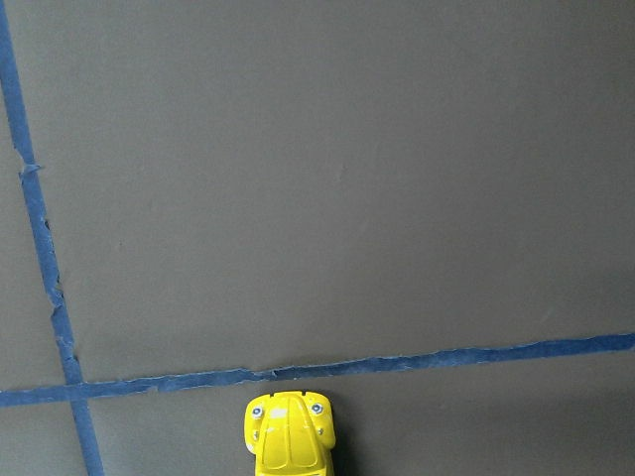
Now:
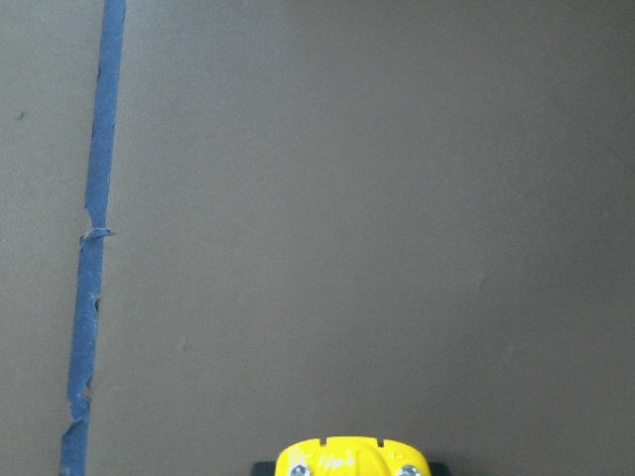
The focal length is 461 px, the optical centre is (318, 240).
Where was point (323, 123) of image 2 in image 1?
[196, 47]
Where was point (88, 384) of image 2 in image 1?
[58, 281]
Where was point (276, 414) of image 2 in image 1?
[196, 287]
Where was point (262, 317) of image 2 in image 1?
[173, 220]
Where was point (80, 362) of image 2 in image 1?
[47, 267]
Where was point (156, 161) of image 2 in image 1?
[61, 100]
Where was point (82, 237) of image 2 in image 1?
[20, 173]
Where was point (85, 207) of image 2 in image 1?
[15, 148]
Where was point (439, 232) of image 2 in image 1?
[304, 137]
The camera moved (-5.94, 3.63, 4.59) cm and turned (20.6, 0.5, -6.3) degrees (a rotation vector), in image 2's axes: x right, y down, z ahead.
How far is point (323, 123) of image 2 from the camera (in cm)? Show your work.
Same point in image 1: (196, 47)
Lens distortion: small
Without the rotation = (196, 47) rotated by (-20.6, -0.5, 6.3) degrees = (213, 211)
Shift in x = 213 - 323 = -110 px
Pixels from centre = 213 - 318 = -105 px
Depth = (focal length * move right - pixels from centre * move ahead) / shift = (461 * (-5.94) - (-105) * 4.59) / (-110) = (-2738.34 - (-481.95)) / (-110) = -2256.39 / (-110) = 20.5 cm
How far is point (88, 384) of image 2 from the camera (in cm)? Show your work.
Same point in image 1: (58, 281)
Lens distortion: small
Without the rotation = (58, 281) rotated by (-20.6, -0.5, 6.3) degrees = (15, 428)
Shift in x = 15 - 88 = -73 px
Pixels from centre = 15 - 318 = -303 px
Depth = (focal length * move right - pixels from centre * move ahead) / shift = (461 * (-5.94) - (-303) * 4.59) / (-73) = (-2738.34 - (-1390.77)) / (-73) = -1347.57 / (-73) = 18.5 cm
